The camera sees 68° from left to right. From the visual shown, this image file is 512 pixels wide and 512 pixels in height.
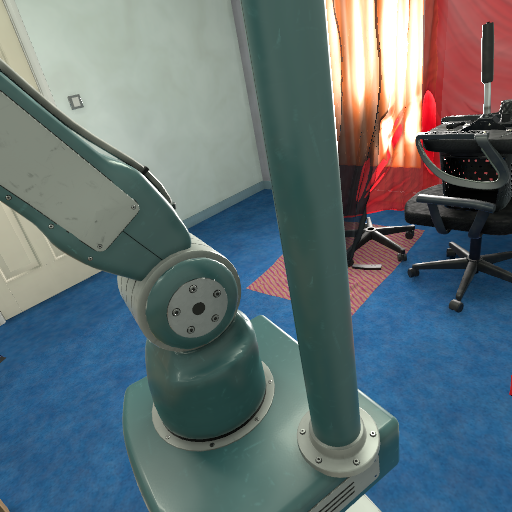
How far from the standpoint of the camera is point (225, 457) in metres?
0.426

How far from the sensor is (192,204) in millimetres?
3434

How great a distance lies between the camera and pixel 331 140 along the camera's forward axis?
10.19 inches

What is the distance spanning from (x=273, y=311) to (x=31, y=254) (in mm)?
1715

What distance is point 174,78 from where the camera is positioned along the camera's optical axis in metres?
3.064

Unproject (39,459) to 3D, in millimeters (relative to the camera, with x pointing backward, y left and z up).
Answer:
(-1496, 851, -800)

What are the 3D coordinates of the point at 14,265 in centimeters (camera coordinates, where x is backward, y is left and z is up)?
(-250.5, 159.0, -6.3)

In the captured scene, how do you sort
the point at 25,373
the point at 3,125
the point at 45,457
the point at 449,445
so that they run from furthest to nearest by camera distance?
1. the point at 25,373
2. the point at 45,457
3. the point at 449,445
4. the point at 3,125

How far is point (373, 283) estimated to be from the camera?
2141 mm

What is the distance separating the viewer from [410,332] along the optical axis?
174.4 cm

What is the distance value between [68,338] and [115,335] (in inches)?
11.94

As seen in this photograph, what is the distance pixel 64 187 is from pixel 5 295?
8.732ft

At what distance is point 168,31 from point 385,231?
2.246 m

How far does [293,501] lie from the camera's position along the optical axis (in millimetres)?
372

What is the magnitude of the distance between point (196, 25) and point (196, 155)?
103.0 cm

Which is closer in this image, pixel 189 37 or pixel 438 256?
pixel 438 256

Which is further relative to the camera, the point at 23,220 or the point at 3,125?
the point at 23,220

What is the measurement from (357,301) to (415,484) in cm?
97.5

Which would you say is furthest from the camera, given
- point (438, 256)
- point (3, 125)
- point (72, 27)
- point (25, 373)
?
point (72, 27)

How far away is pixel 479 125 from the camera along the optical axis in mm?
1640

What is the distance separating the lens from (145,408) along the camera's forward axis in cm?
51.1

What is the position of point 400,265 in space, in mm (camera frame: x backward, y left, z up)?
(-2256, -857, -56)

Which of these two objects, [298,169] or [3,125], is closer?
[298,169]
